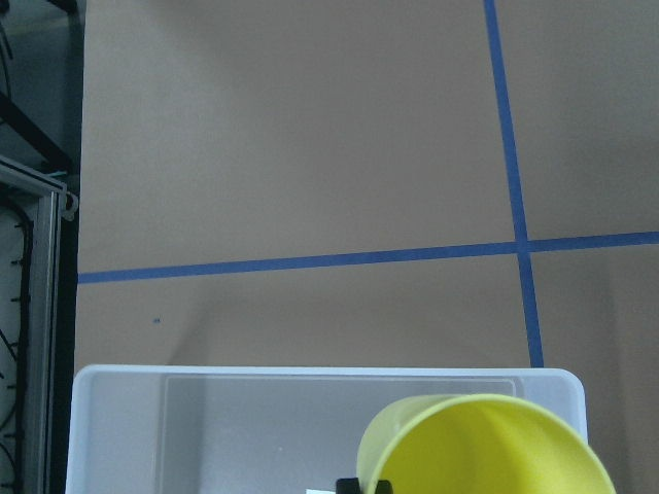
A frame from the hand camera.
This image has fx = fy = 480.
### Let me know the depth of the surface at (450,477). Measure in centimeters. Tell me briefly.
The z-distance from the camera to the surface at (450,477) is 24.0 cm.

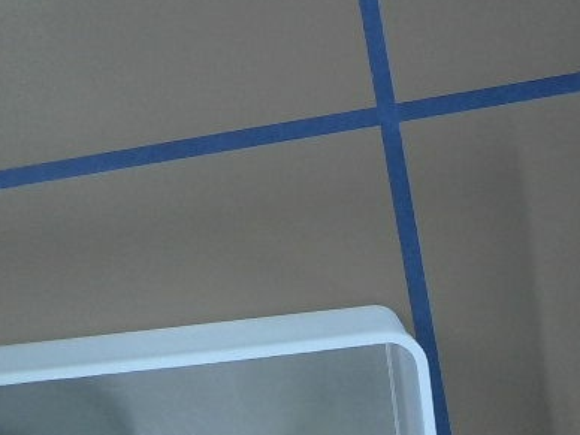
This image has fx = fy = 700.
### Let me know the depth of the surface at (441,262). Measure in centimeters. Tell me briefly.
The z-distance from the camera to the surface at (441,262) is 36.1 cm.

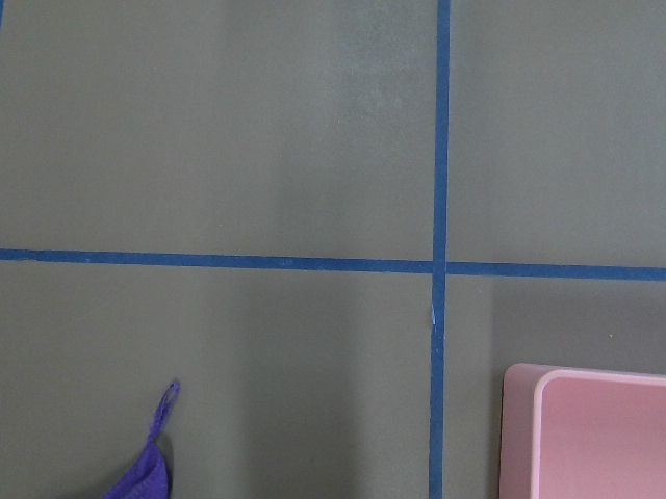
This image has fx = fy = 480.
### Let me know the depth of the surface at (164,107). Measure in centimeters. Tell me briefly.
The z-distance from the camera to the surface at (164,107) is 41.1 cm.

